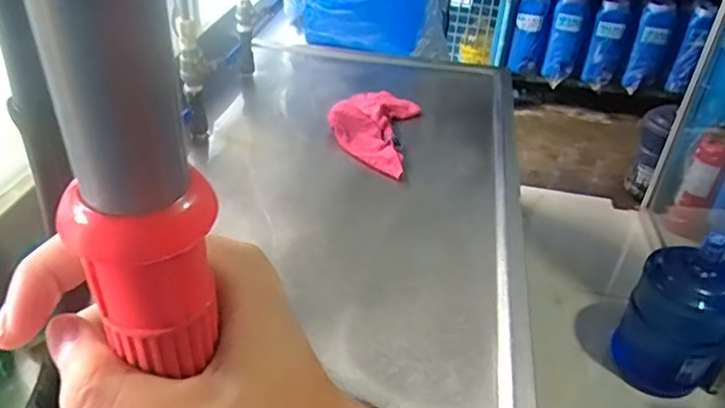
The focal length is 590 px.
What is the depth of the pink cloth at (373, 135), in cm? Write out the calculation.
Edges: (334, 104), (400, 179)
Physical span ≈ 17.4 cm
Apparent span = √((400 − 334)² + (179 − 104)²) = 100 px
Depth = focal length × physical span ÷ apparent span = 590 × 17.4 ÷ 100 = 102.7 cm
